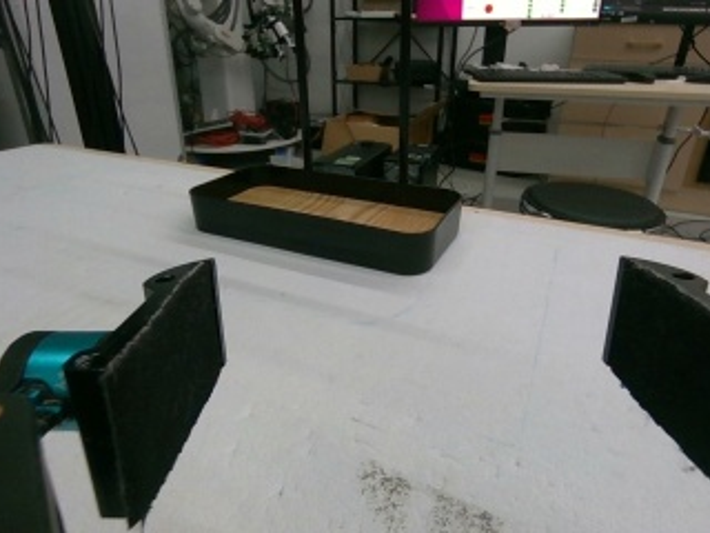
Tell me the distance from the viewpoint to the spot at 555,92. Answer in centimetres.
123.9 centimetres.
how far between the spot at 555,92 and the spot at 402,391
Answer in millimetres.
1250 millimetres.
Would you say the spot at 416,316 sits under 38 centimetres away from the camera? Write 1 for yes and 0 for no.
1
